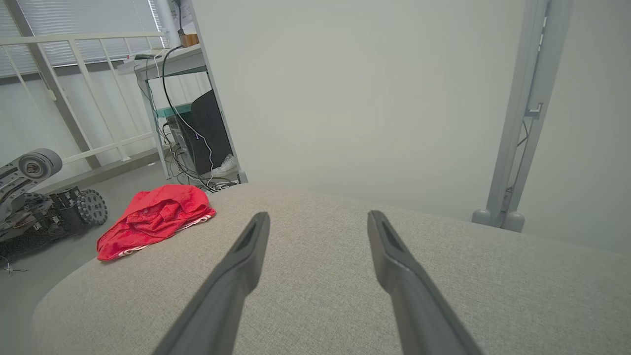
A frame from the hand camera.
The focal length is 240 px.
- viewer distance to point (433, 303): 6.6 cm
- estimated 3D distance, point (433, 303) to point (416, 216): 38.8 cm
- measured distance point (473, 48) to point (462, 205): 37.1 cm
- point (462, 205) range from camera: 64.4 cm
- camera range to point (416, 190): 69.9 cm
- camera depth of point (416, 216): 42.5 cm
